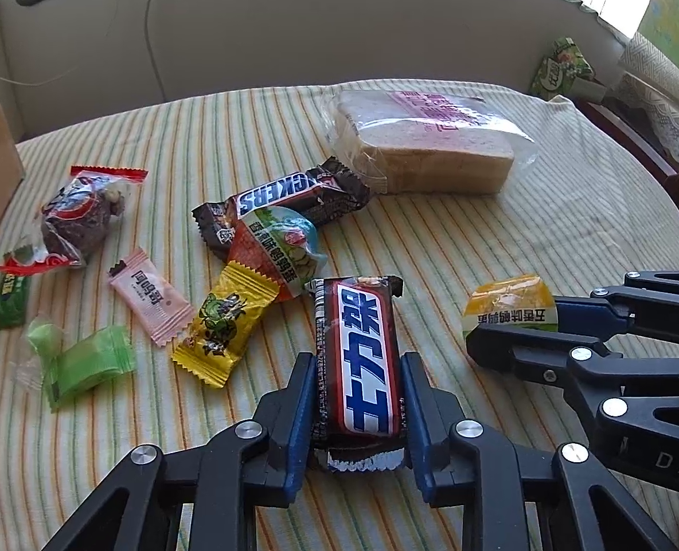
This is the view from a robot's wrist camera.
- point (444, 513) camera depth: 9.7 centimetres
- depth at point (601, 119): 61.7 centimetres
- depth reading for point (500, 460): 6.4 centimetres
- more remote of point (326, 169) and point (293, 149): point (293, 149)
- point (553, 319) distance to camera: 12.1 centimetres
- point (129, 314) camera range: 13.0 centimetres
